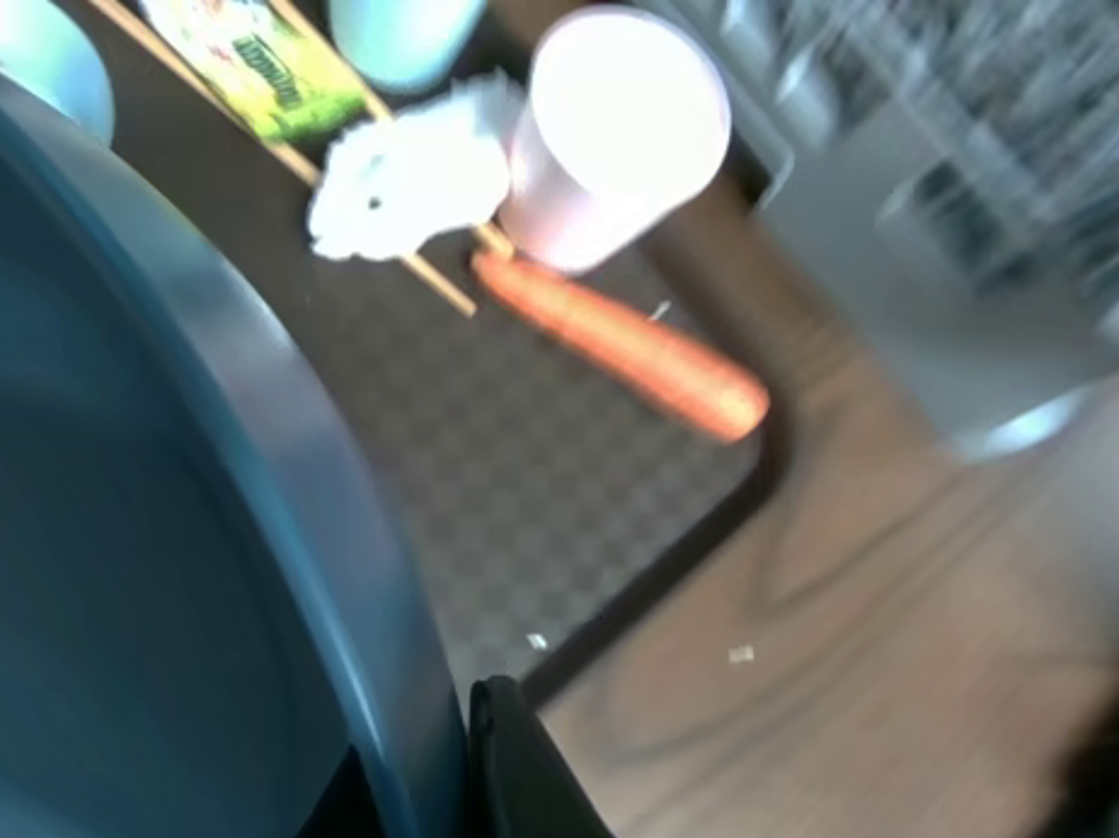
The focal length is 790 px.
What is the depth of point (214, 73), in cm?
32.9
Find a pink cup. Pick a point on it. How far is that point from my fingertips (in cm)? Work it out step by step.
Where the fingertips would meet: pixel (445, 715), depth ≈ 9.5 cm
Pink cup: pixel (623, 124), depth ≈ 28.5 cm
Ahead = object depth - fingertip depth = 28.5 - 9.5 = 19.0 cm
Right of the fingertips ≈ 6.3 cm
Down from the fingertips ≈ -14.7 cm
Total distance = sqrt(ahead^2 + right^2 + down^2) = sqrt(19.0^2 + 6.3^2 + (-14.7)^2) = 24.8 cm
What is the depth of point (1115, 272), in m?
0.302
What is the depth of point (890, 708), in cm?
34.7
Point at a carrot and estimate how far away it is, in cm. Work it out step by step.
Pixel: (693, 383)
Edges: (475, 255), (759, 421)
Size in pixels = sqrt((759 - 475)^2 + (421 - 255)^2) = 329 px
True size ≈ 13.9 cm
Depth = focal length * true size / size in pixels = 790 * 13.9 / 329 = 33.4 cm
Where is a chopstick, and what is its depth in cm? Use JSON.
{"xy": [429, 277], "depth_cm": 33.9}
